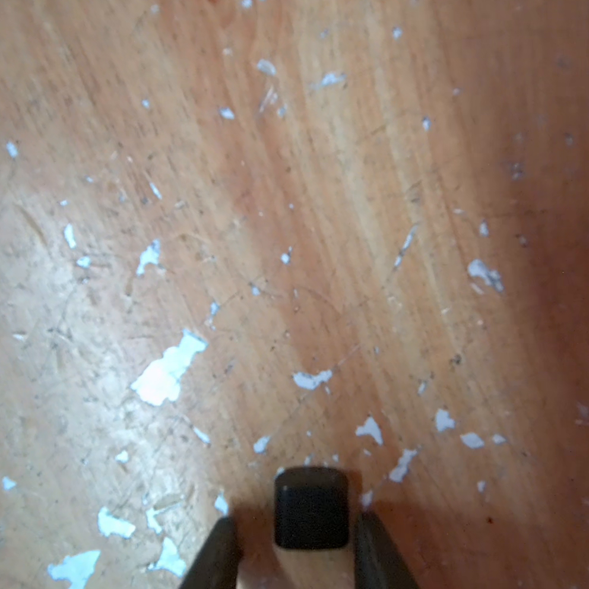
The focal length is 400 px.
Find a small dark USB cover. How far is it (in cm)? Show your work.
Pixel: (311, 507)
Edge pixels: (274, 508), (349, 508)
Apparent size = 349 - 274 = 75 px
True size ~ 1.8 cm
Distance from the camera = focal length * true size / apparent size = 400 * 1.8 / 75 = 9.6 cm
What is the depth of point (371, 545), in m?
0.083
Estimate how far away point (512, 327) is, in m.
0.091
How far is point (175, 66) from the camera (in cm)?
8.6
